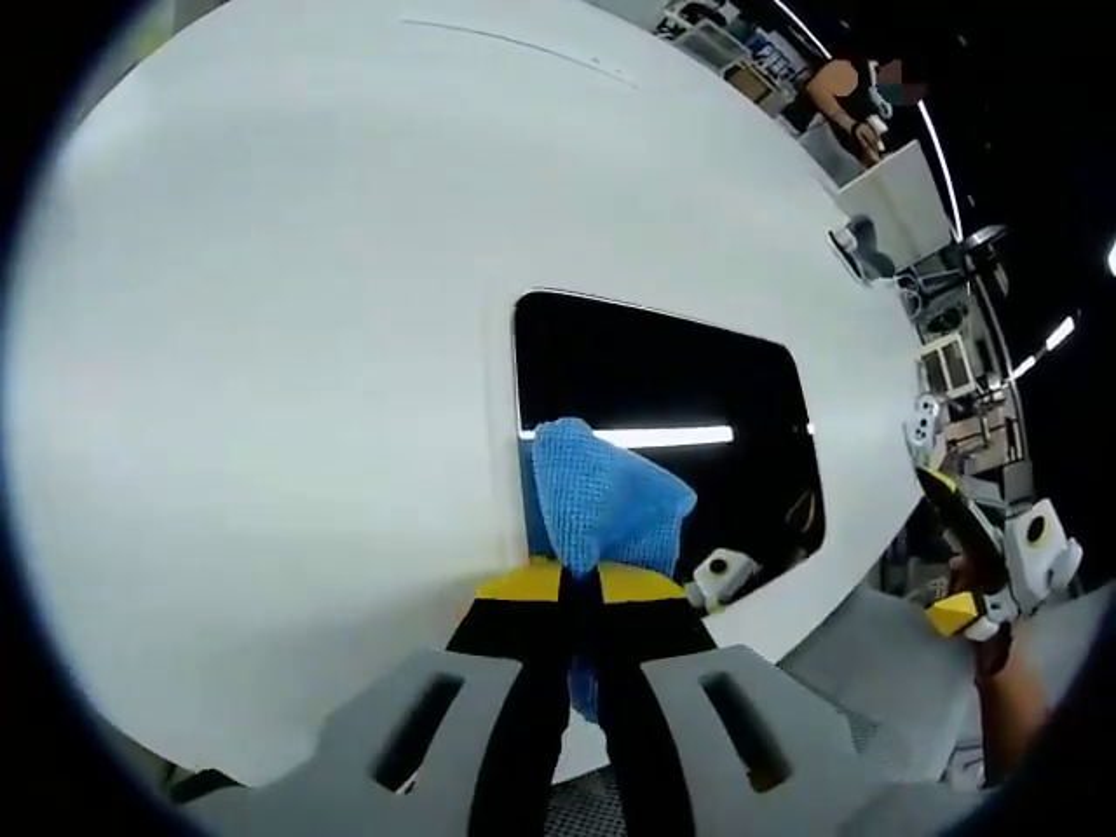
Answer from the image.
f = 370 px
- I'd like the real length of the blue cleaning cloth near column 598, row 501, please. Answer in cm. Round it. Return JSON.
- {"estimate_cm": 7}
